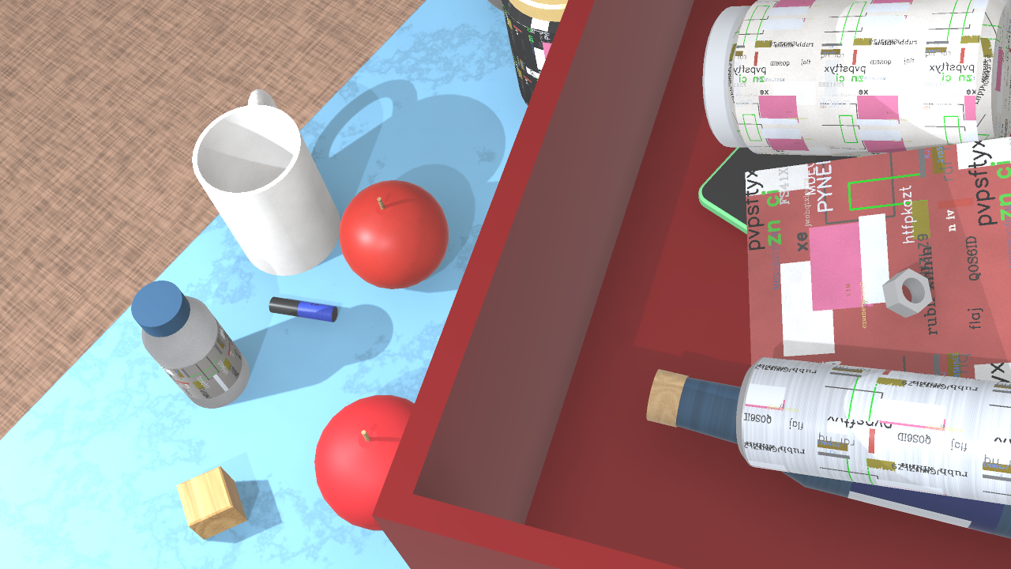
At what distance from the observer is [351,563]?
2.367ft

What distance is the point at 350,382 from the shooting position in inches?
30.65

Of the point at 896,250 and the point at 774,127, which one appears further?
the point at 774,127

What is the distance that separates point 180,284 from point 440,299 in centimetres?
18.0

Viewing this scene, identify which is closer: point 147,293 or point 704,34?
point 147,293

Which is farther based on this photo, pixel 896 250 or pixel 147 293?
pixel 147 293

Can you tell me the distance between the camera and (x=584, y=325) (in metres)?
0.76

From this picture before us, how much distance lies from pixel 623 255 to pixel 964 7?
0.26 metres

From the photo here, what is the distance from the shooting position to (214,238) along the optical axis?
846mm

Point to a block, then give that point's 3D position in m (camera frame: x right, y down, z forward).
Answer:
(211, 503), at (-0.171, 0.127, 0.722)

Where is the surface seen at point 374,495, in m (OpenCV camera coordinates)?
(-0.071, 0.115, 0.675)

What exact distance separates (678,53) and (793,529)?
13.63 inches

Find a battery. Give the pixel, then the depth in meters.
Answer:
[303, 309], 0.797 meters

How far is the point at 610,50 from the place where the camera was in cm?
67.0

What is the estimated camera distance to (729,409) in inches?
26.92

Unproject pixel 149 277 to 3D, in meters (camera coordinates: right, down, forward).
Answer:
(-0.523, -0.010, 1.823)

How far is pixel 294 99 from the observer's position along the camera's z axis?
194.9 centimetres

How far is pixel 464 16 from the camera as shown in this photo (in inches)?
35.87

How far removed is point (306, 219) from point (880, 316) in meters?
0.36
